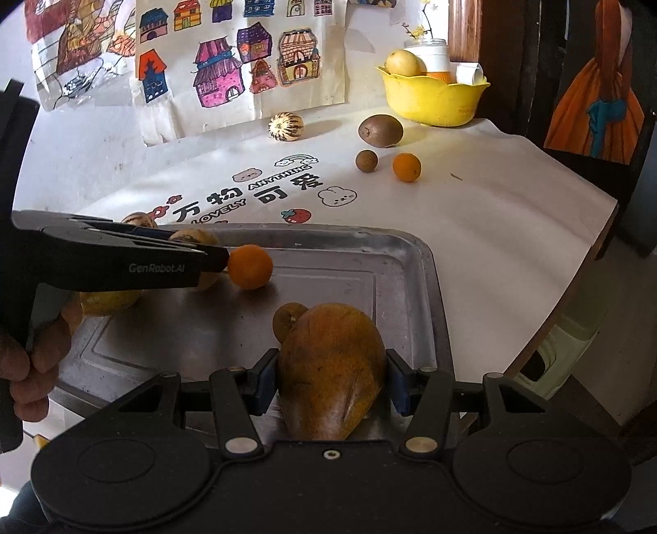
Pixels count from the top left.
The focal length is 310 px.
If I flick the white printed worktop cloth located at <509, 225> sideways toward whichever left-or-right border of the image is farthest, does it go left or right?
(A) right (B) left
(B)
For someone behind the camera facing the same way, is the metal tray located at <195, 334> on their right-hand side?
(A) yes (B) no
(B)
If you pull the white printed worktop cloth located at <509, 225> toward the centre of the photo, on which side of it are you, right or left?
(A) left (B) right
(A)
